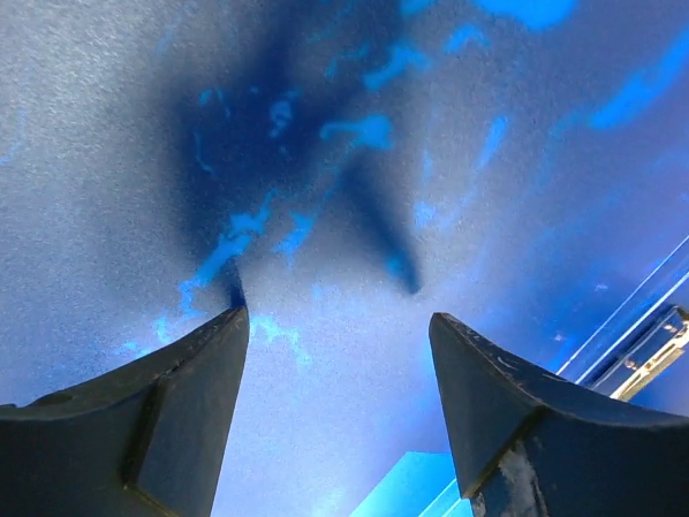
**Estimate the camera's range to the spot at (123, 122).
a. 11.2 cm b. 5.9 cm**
a

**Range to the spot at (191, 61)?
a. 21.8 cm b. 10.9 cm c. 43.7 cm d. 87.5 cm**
b

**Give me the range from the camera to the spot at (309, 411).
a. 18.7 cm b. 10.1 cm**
a

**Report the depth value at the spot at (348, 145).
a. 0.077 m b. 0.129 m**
b

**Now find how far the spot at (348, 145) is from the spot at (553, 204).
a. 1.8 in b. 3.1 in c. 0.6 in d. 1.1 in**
b

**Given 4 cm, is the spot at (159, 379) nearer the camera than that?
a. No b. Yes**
a

